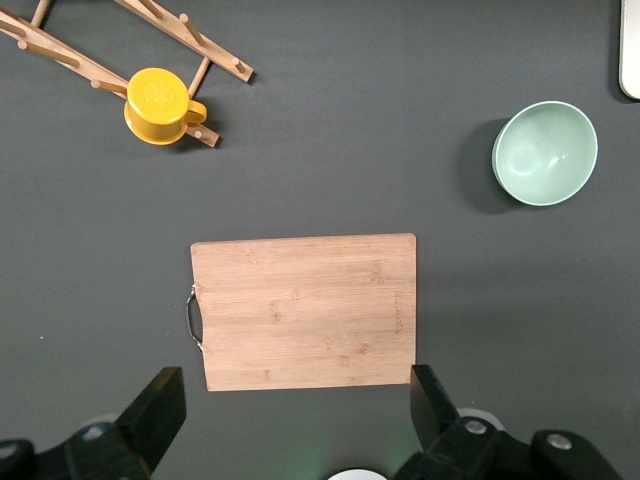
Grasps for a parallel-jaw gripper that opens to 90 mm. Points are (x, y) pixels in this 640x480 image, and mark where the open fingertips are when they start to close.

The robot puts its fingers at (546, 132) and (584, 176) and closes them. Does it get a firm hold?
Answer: No

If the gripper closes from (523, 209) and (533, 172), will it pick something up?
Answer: Yes

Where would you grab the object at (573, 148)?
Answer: [[534, 144], [535, 97]]

